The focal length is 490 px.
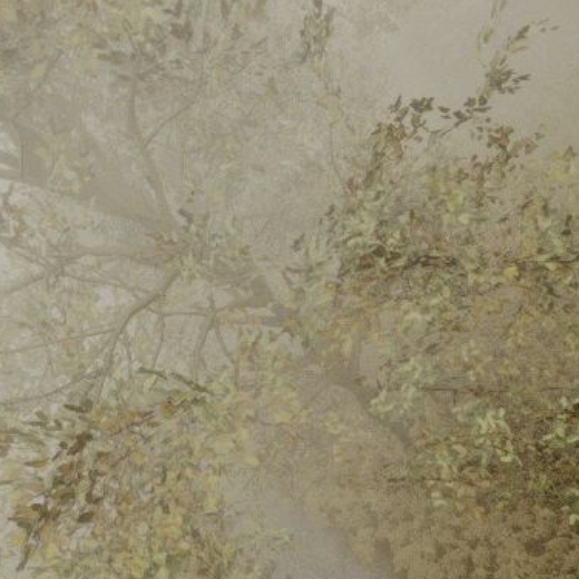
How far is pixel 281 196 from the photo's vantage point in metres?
17.3

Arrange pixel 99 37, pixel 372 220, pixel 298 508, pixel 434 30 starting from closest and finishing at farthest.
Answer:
pixel 99 37
pixel 372 220
pixel 298 508
pixel 434 30

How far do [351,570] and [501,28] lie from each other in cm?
3043

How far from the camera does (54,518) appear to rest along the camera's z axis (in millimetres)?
4189

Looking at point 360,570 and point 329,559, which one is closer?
point 360,570

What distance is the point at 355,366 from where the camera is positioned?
13165 millimetres

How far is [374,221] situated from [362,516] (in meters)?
9.14

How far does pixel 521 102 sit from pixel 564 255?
1922cm

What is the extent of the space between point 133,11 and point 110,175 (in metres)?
4.77

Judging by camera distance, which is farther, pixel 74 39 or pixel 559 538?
pixel 559 538

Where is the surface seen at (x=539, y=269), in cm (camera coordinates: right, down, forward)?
(328, -22, 646)

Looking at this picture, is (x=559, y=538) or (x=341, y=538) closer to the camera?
(x=559, y=538)

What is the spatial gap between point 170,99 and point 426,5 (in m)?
21.3

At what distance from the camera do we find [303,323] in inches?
342

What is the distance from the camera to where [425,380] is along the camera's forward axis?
400 inches

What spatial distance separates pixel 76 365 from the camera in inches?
318

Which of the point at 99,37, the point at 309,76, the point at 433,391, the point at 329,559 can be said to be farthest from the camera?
the point at 309,76

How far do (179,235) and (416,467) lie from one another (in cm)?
674

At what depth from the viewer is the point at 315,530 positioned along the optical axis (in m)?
14.0

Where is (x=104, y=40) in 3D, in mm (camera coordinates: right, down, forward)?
(-2463, -3245, 7203)

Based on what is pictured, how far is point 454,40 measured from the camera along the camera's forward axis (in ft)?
88.8

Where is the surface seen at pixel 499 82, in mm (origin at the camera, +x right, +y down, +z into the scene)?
(3028, -2897, 7482)

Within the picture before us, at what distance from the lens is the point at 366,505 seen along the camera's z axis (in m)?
13.9
